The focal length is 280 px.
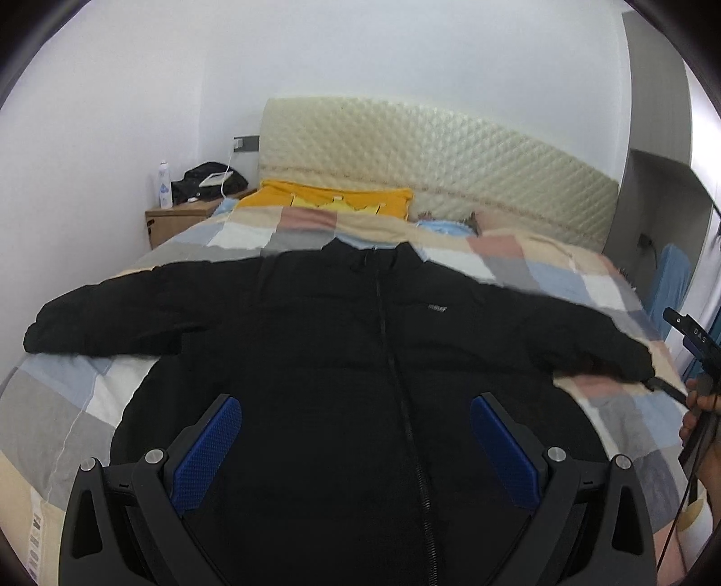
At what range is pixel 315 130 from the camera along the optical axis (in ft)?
3.29

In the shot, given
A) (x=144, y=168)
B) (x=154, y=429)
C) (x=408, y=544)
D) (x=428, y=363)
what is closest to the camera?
(x=408, y=544)

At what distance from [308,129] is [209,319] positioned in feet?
3.35

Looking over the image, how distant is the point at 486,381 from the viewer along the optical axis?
1.077 ft

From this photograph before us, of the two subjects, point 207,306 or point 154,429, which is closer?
point 154,429

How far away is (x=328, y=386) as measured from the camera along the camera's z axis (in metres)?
0.30

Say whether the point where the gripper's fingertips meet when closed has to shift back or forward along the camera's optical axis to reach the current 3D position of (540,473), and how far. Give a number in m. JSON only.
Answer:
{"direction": "back", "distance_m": 0.074}

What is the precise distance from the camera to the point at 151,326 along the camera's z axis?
1.115 ft

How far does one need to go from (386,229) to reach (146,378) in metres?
0.75

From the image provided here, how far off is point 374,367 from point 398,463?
0.14 metres

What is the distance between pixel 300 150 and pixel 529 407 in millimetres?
1226

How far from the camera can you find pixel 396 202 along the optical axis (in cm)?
96.8

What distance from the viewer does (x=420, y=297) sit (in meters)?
0.49

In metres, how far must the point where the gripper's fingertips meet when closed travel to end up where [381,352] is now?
0.24

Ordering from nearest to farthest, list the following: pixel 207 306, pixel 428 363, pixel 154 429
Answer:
pixel 154 429 < pixel 428 363 < pixel 207 306

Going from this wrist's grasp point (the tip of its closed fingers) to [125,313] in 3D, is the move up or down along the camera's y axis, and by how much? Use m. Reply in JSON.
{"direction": "up", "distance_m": 0.035}

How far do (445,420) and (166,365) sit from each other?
0.31m

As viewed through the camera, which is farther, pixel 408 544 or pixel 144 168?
pixel 144 168

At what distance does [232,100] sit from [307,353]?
4.843 ft

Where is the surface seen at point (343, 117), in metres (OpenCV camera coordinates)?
(-0.053, -0.827, 0.960)

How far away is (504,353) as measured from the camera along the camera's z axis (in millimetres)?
384

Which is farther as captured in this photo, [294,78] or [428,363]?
[294,78]

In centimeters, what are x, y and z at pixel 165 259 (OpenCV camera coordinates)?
(-51.6, -14.5, 61.2)

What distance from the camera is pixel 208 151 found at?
1205 mm

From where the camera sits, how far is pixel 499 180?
979 millimetres

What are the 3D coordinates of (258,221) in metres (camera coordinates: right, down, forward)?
(-0.317, -0.298, 0.826)

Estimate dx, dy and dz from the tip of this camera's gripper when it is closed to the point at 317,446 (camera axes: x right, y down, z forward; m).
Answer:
(-0.035, 0.085, 0.099)
